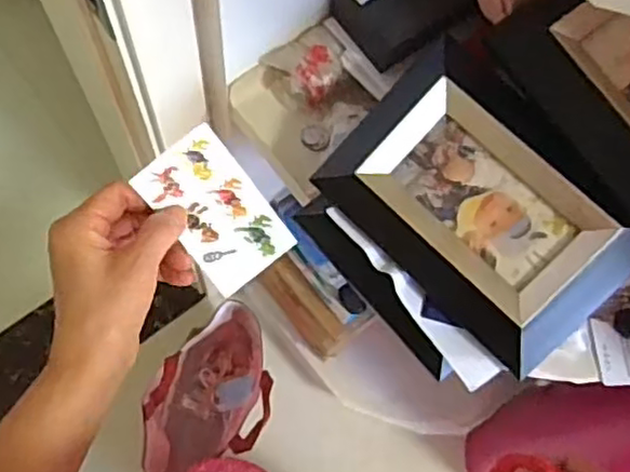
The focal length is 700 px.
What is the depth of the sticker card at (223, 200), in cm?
41.5
